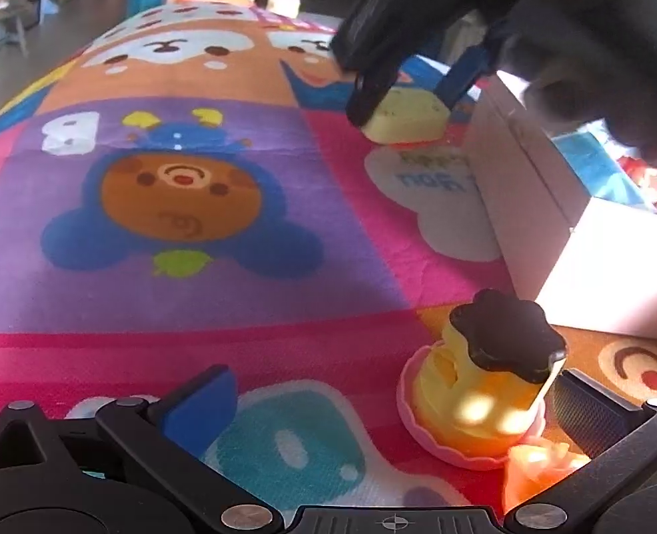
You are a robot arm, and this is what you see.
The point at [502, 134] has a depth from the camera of 28 centimeters.
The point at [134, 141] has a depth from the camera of 27 centimeters.
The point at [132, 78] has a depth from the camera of 33 centimeters.
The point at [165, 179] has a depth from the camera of 25 centimeters.
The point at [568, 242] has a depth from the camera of 19 centimeters.
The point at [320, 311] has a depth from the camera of 20 centimeters.
